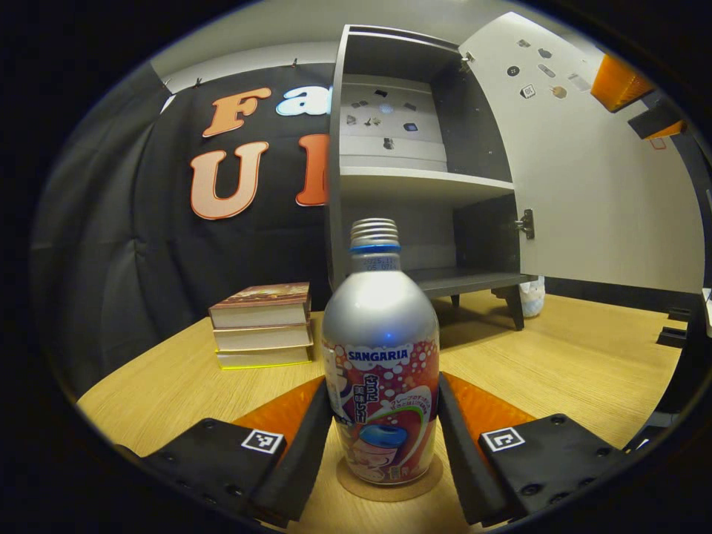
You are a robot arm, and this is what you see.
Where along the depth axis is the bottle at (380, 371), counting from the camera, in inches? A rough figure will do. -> About 4 in from the camera.
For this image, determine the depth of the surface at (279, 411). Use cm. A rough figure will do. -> Maybe 9 cm.
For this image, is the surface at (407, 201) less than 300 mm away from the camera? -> No.
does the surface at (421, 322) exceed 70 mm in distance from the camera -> Yes.
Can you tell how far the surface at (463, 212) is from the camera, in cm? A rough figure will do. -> 58 cm from the camera.
